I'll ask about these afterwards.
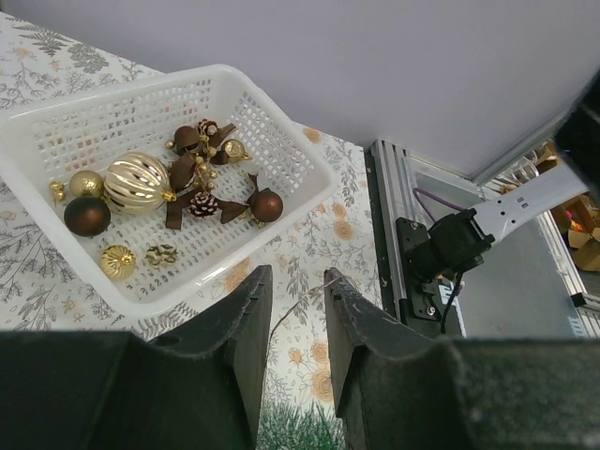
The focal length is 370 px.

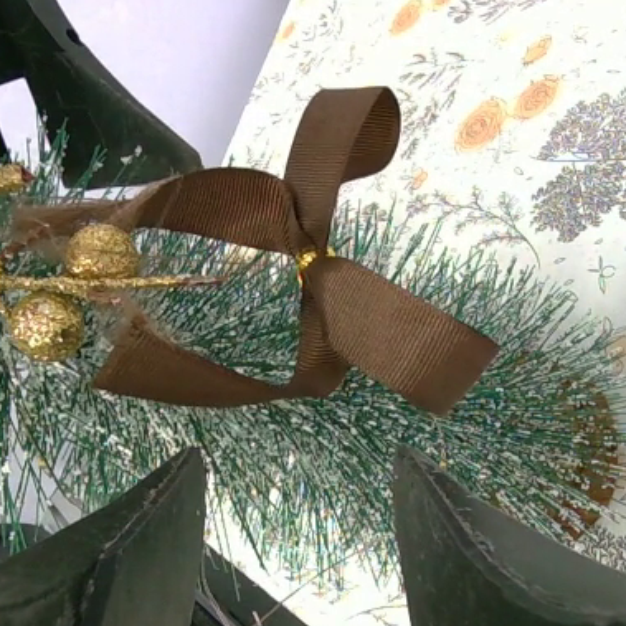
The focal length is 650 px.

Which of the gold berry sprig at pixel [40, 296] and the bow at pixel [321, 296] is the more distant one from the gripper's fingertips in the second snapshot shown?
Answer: gold berry sprig
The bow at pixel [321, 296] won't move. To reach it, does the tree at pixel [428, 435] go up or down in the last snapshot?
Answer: up
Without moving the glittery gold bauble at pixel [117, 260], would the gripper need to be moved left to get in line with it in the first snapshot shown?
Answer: Yep
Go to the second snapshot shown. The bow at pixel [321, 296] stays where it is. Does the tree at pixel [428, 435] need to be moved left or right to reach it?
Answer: left
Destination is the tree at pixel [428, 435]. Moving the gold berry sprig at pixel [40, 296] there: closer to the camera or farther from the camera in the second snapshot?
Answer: farther
